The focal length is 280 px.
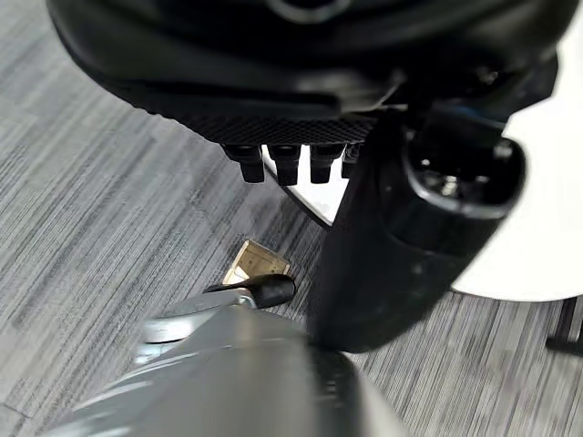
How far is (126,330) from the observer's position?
1.802 feet

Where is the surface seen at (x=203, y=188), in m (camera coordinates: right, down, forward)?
(-0.234, -0.096, 0.631)

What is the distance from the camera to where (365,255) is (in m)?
0.07

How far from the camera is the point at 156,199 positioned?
607 millimetres

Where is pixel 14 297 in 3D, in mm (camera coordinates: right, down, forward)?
(-563, 129, 524)

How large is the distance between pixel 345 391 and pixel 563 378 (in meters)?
0.97

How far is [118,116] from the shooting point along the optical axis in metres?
0.62

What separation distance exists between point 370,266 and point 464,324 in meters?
0.77

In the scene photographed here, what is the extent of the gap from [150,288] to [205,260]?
11.9 centimetres

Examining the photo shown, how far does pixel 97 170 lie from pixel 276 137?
0.69m

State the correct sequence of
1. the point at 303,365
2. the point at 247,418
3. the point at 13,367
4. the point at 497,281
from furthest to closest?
1. the point at 13,367
2. the point at 497,281
3. the point at 303,365
4. the point at 247,418

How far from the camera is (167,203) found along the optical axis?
0.61m

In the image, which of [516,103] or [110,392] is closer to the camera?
[516,103]

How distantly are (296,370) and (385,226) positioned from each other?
0.296 feet

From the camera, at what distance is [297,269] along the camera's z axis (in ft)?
2.10

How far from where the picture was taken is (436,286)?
0.217 feet

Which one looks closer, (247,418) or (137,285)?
(247,418)

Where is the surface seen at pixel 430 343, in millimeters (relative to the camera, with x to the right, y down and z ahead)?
(301, 274, 669)

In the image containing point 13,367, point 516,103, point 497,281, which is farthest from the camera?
point 13,367

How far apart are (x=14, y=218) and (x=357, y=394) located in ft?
2.47

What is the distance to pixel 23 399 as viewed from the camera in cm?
49.6

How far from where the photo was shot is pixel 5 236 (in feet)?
1.77
